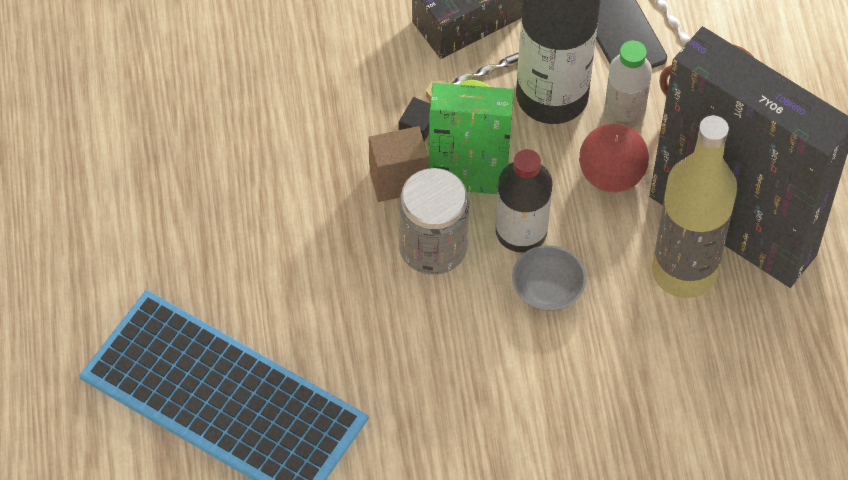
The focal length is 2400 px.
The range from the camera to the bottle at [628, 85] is 279 cm.
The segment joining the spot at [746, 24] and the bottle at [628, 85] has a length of 24 cm.
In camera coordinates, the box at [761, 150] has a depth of 258 cm.
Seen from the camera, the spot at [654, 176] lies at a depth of 277 cm.
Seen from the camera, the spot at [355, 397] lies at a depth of 268 cm.
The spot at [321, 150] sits 284 cm from the camera.
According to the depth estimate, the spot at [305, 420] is 265 cm from the camera.
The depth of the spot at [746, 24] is 294 cm.
